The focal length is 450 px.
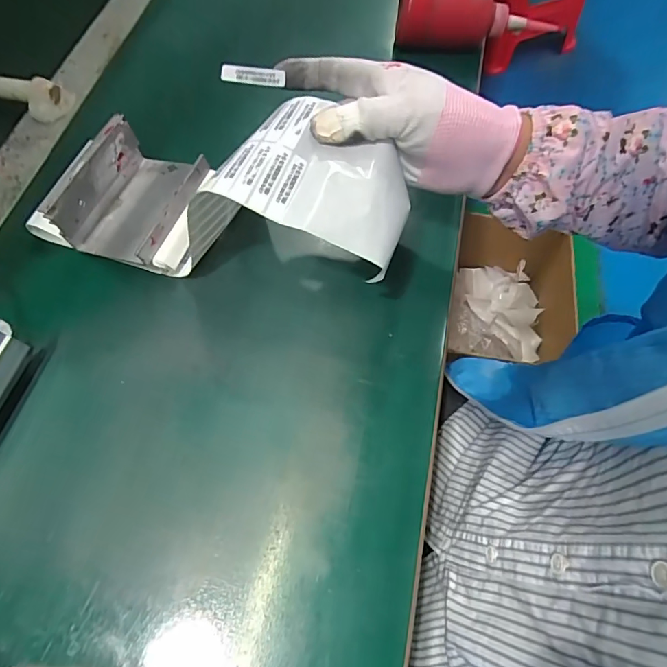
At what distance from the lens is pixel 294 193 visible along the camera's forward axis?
0.954 feet

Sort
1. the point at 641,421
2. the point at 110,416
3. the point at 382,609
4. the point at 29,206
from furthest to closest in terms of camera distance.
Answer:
the point at 29,206, the point at 110,416, the point at 382,609, the point at 641,421

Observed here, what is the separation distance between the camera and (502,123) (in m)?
0.285

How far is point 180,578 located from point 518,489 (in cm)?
25.5

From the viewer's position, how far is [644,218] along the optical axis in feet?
1.073

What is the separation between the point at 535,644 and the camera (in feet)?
0.904

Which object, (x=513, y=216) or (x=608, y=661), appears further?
(x=513, y=216)

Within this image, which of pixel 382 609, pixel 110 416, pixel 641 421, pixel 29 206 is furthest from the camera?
pixel 29 206

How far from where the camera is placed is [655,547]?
0.212 meters

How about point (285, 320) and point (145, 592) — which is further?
point (285, 320)

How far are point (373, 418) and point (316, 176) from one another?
173 millimetres

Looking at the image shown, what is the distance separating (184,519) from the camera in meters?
0.299

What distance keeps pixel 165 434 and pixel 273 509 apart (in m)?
0.097

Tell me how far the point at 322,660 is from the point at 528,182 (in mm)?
331

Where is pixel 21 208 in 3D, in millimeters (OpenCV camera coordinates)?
(-286, -114, 411)

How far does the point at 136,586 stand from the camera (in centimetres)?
28.1

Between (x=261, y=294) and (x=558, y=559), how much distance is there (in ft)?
0.906

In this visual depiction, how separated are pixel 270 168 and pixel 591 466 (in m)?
0.286

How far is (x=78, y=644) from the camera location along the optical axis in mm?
265

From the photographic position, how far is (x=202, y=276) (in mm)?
376

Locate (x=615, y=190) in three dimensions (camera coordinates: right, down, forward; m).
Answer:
(0.199, -0.101, 0.315)

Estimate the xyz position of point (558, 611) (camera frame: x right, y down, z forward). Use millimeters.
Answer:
(133, 164, 265)

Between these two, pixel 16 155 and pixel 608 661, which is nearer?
pixel 608 661
